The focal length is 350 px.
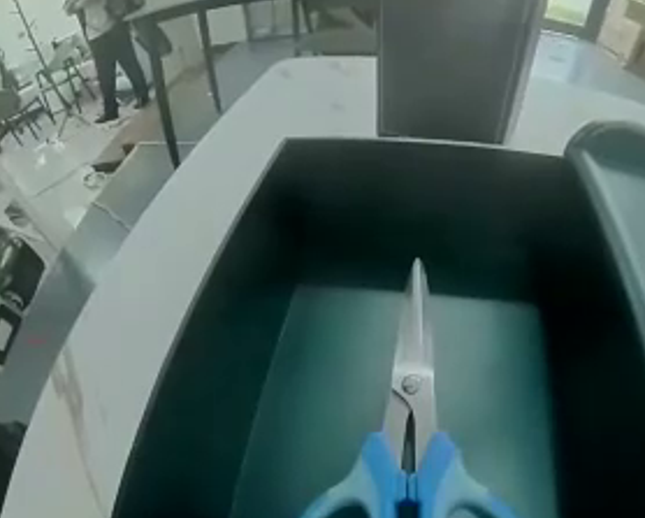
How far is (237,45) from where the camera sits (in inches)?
132.54

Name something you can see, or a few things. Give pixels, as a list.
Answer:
- open dark green container [198,391]
- scissors [409,447]

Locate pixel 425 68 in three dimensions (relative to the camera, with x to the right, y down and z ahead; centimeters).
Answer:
(5.5, -11.4, 19.7)

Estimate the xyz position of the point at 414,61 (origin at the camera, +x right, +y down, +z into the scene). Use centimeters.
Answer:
(4.8, -11.8, 19.8)

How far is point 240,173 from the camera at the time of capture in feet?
0.810

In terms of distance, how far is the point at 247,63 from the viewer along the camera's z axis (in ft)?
9.606

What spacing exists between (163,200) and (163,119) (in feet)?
5.307

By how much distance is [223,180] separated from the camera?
9.65 inches

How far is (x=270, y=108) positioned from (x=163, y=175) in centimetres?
180.6

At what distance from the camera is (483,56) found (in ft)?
0.577

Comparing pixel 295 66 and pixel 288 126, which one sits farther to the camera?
pixel 295 66

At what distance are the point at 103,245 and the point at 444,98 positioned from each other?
6.056ft

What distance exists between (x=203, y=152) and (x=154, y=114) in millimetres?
2712

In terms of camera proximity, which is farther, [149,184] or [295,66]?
[149,184]

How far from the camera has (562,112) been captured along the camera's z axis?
0.864 feet

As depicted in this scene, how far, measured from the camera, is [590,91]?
1.001ft

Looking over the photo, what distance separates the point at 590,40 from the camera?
324.1cm
